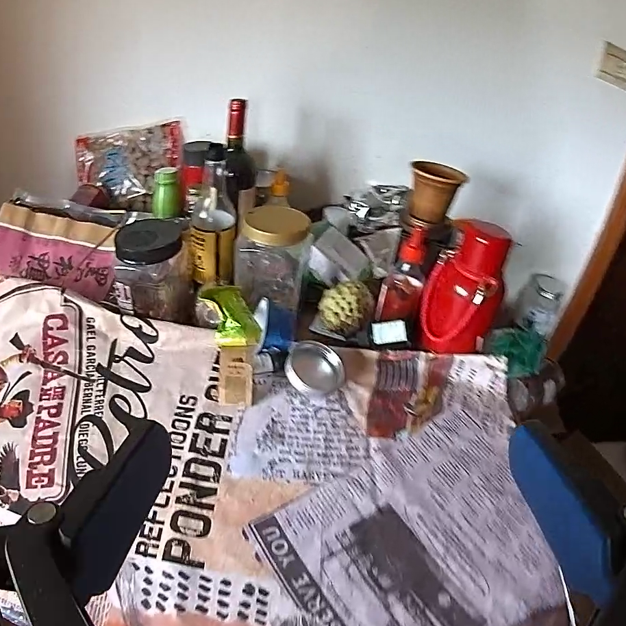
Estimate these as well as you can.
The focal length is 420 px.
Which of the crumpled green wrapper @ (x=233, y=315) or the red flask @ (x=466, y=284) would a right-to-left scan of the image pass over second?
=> the crumpled green wrapper
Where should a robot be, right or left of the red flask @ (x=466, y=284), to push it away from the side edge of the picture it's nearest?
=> right
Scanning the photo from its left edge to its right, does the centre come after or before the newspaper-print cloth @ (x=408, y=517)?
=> before
